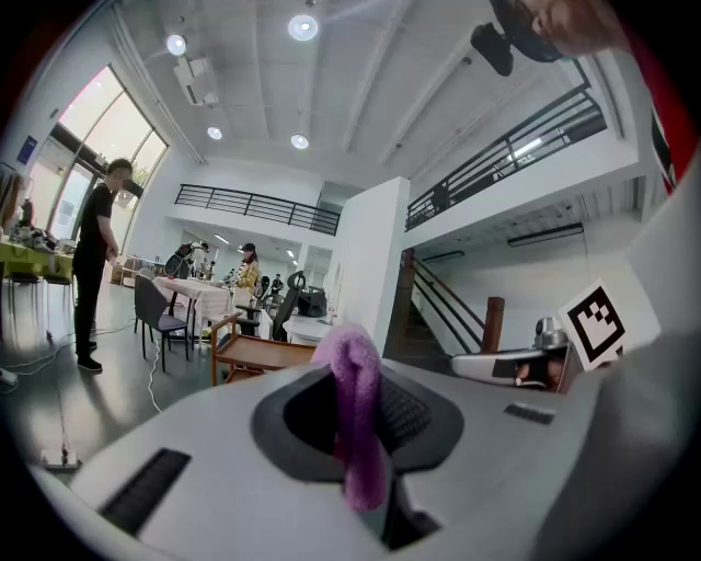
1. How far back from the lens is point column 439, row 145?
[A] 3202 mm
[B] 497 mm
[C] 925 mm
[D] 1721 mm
[A]
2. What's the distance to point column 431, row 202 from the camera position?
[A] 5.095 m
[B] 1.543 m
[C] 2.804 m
[C]
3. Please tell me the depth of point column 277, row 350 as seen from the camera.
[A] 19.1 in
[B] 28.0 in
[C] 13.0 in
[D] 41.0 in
[B]
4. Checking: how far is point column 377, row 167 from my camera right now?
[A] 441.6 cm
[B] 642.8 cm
[A]
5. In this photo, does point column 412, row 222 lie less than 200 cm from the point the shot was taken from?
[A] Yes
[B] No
[B]
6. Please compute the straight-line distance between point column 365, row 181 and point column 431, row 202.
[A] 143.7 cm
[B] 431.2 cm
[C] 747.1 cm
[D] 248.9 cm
[D]
